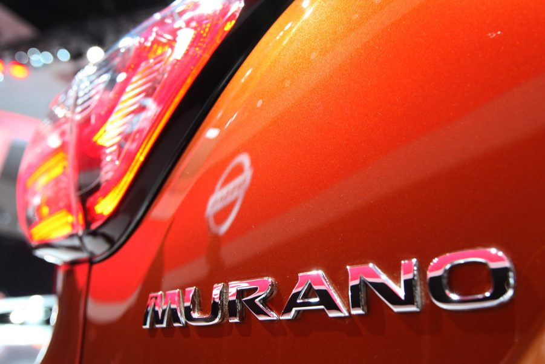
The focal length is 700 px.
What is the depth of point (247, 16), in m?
0.452
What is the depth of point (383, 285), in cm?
32.4
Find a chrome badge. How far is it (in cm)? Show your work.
Position in the image: (327, 295)
Endpoints: (146, 311), (512, 274)
Size in the image = √((512 − 146)² + (311 − 274)²) = 368 px
Actual size ≈ 18.0 cm
Depth = focal length × actual size ÷ size in the image = 700 × 18.0 ÷ 368 = 34.2 cm
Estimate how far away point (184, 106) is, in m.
0.448
